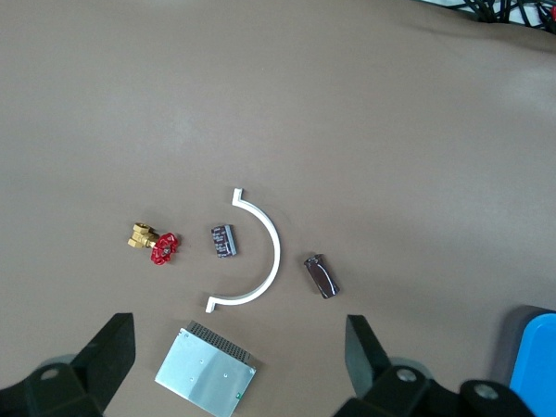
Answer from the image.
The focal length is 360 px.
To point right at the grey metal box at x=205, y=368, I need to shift 3 inches left and 9 inches down.
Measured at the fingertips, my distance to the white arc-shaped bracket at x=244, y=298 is 15 inches.
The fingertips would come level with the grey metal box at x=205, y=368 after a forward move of 14 inches.
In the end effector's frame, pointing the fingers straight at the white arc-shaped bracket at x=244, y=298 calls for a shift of 1 inch left and 5 inches down.
